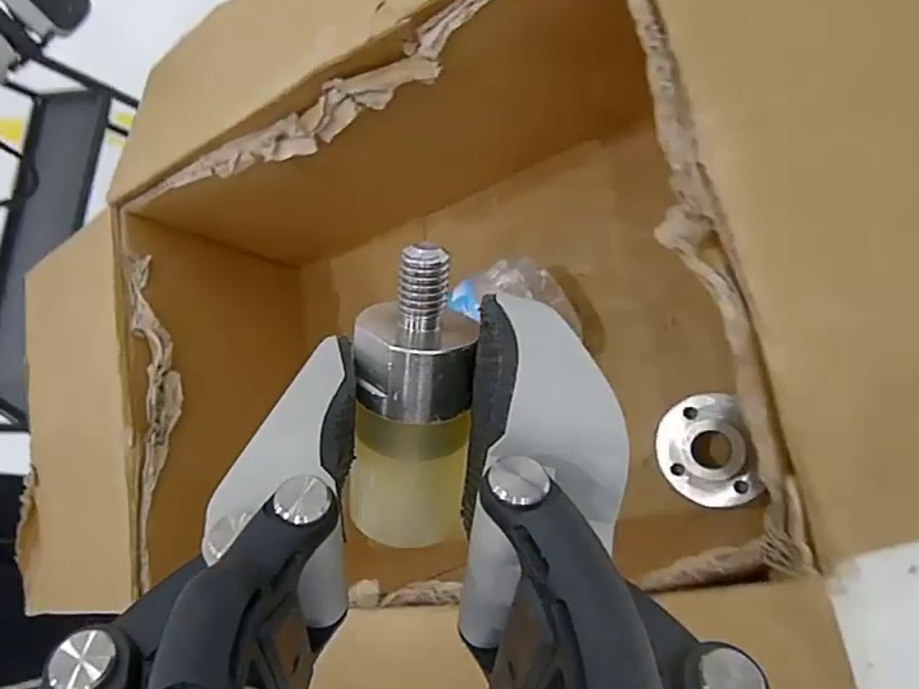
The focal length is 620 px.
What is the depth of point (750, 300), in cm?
18.5
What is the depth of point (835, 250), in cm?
18.5
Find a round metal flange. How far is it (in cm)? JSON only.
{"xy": [712, 452], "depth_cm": 31.9}
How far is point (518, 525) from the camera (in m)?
0.08
